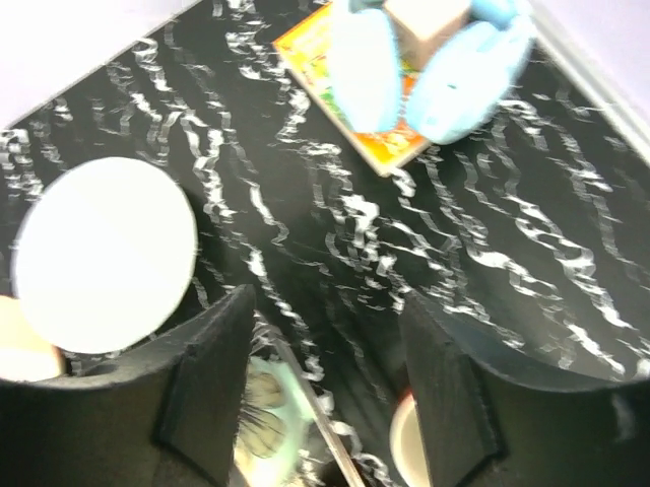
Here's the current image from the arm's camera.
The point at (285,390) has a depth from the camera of 29.8 centimetres.
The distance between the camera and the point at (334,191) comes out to 43.0 centimetres.
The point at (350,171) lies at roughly 43.1 centimetres from the camera.
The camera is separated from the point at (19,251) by 43.1 centimetres.
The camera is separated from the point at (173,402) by 7.8 centimetres.
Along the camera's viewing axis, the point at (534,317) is 37.4 centimetres out.
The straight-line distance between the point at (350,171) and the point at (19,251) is 37.2 centimetres.
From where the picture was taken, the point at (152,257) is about 43.1 centimetres away.
